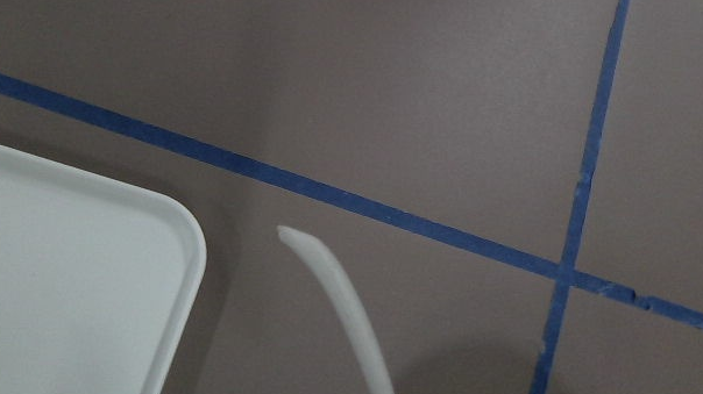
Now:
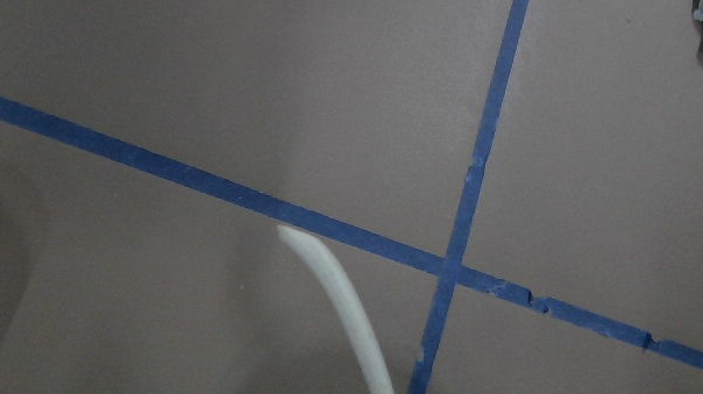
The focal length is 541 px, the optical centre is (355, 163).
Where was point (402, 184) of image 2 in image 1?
[520, 200]
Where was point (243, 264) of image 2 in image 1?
[394, 273]
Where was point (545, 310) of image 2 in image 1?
[647, 307]
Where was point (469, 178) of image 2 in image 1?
[578, 192]
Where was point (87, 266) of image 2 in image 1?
[271, 279]
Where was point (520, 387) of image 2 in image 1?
[628, 374]
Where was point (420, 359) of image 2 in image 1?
[542, 352]
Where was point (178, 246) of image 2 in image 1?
[341, 260]
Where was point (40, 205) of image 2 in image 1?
[231, 229]
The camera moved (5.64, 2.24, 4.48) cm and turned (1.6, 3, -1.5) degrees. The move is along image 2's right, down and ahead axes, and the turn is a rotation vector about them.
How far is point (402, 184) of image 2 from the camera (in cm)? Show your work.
In image 1: (520, 200)
Lens distortion: small
With the camera's turn undone = (520, 200) rotated by (-1.6, -3, 1.5) degrees = (489, 218)
Disparity in x = 489 - 402 = 87 px
Pixels from centre = 489 - 355 = 134 px
Depth = (focal length · move right - pixels from centre · move ahead) / disparity = (541 · 5.64 - 134 · 4.48) / 87 = (3051.24 - 600.32) / 87 = 2450.92 / 87 = 28.2 cm
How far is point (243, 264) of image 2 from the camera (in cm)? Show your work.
In image 1: (394, 273)
Lens distortion: small
With the camera's turn undone = (394, 273) rotated by (-1.6, -3, 1.5) degrees = (363, 289)
Disparity in x = 363 - 243 = 120 px
Pixels from centre = 363 - 355 = 8 px
Depth = (focal length · move right - pixels from centre · move ahead) / disparity = (541 · 5.64 - 8 · 4.48) / 120 = (3051.24 - 35.84) / 120 = 3015.4 / 120 = 25.1 cm
